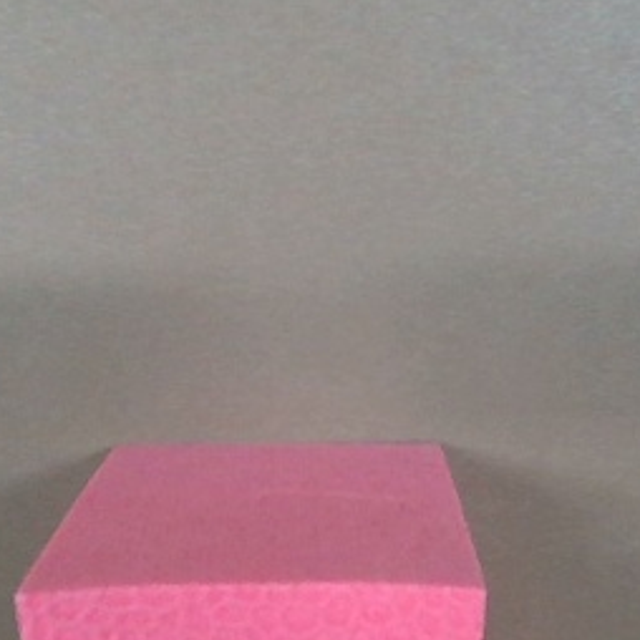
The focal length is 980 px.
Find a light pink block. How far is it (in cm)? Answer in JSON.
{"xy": [283, 588], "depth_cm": 11.7}
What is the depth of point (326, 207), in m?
0.172
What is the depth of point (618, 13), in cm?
16.8
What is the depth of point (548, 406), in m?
0.179
